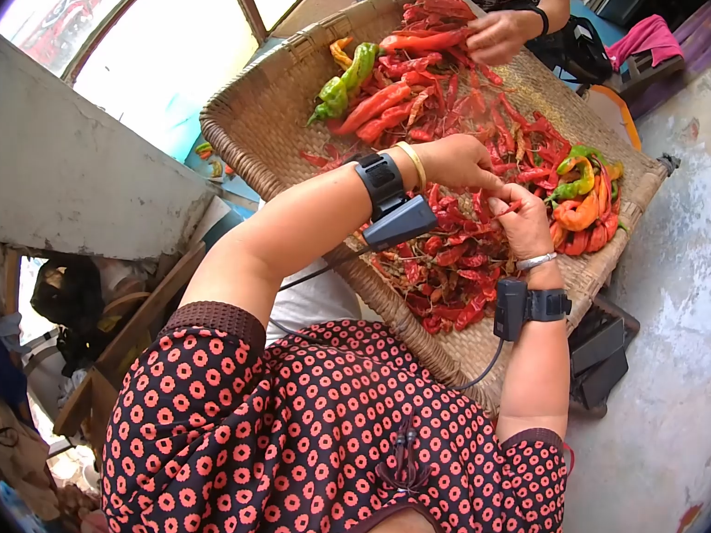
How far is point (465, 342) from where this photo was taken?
39.1cm

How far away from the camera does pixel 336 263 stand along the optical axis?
0.318m

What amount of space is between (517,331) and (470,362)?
11.0cm

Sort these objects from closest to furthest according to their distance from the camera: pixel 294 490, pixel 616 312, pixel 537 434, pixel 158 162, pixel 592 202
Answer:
pixel 294 490
pixel 537 434
pixel 592 202
pixel 616 312
pixel 158 162

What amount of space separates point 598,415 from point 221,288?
2.522 feet

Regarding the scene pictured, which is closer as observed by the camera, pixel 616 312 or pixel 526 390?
pixel 526 390

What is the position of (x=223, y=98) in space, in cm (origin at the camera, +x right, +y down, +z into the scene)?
(-16.8, -21.0, 28.5)

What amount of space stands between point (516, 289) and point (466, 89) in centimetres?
36.0

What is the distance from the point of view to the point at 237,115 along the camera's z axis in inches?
12.54

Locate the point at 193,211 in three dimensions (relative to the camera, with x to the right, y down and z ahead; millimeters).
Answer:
(-467, -154, 711)

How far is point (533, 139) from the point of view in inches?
15.55

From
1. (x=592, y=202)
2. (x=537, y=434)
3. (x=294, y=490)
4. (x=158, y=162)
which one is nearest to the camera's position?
(x=294, y=490)

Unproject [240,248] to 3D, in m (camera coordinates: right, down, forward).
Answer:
(-0.098, -0.015, 0.227)

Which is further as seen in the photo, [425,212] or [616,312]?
[616,312]

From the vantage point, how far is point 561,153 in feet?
1.072

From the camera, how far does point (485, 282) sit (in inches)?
14.46

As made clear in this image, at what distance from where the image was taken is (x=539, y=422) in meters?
0.239

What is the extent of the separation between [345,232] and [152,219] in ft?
1.873

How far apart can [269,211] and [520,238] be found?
0.262 metres

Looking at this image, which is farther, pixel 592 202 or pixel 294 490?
pixel 592 202

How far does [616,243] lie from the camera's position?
308 millimetres

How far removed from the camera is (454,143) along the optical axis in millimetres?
265

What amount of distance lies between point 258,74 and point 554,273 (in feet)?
1.435
